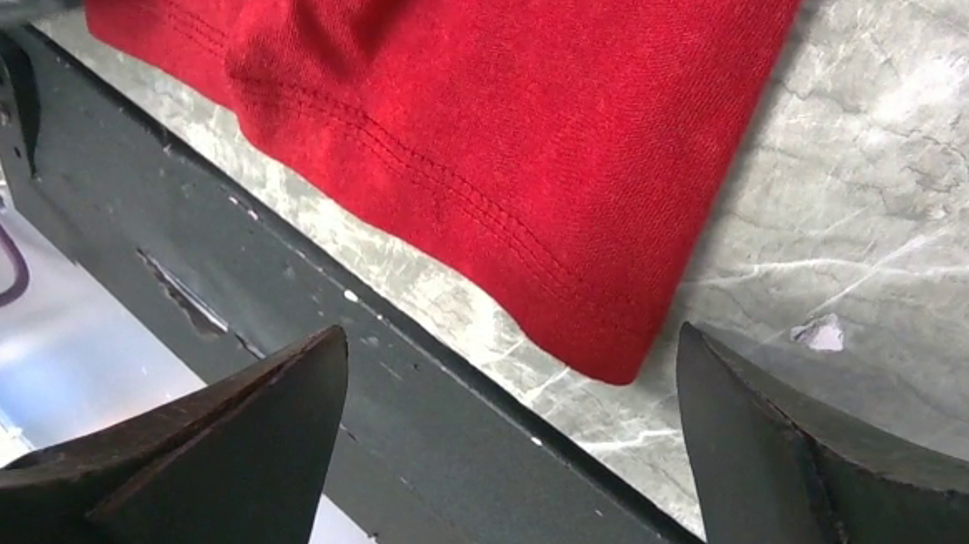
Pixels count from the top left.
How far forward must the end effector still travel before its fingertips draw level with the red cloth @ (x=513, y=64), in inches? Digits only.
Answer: 1.7
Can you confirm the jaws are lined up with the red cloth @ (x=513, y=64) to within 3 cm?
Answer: no
